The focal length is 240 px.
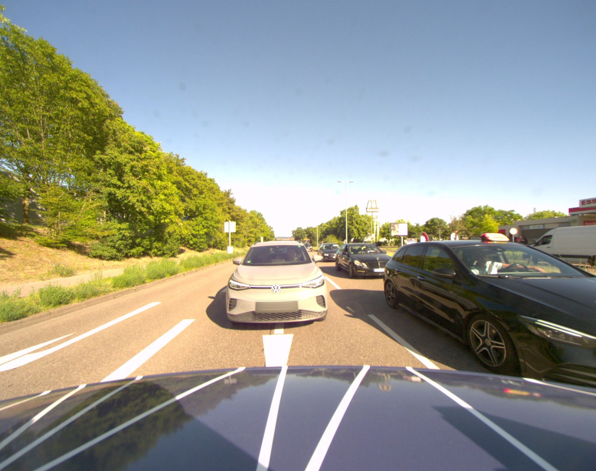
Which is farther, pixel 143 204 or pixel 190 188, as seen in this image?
pixel 190 188

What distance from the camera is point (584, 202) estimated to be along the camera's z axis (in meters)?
30.2

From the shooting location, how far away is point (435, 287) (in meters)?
3.59

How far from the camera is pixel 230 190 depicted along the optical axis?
4542 cm

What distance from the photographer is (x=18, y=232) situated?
12.7 meters

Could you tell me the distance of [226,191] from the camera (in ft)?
147

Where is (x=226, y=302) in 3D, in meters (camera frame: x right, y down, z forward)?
(-1.25, 1.15, 4.06)

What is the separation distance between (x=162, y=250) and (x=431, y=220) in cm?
6656

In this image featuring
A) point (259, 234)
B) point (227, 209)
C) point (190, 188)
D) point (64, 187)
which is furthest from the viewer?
point (259, 234)

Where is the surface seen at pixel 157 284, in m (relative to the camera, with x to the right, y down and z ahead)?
(-5.93, 2.06, 9.73)

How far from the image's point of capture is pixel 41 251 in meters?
11.6

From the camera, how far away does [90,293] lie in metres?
6.44

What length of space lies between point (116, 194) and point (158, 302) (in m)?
9.23

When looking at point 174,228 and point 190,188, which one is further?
point 190,188

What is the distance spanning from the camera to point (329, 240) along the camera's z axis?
4024 cm

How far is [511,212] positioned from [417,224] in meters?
22.2

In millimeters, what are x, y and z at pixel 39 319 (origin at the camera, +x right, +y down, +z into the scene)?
(-5816, 1895, 5052)

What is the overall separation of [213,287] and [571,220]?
50536 millimetres

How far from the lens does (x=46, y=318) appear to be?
5131mm

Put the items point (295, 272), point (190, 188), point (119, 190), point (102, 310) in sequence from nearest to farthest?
1. point (295, 272)
2. point (102, 310)
3. point (119, 190)
4. point (190, 188)

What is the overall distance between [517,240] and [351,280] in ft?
145

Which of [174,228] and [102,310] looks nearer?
[102,310]

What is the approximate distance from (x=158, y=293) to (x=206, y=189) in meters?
25.3
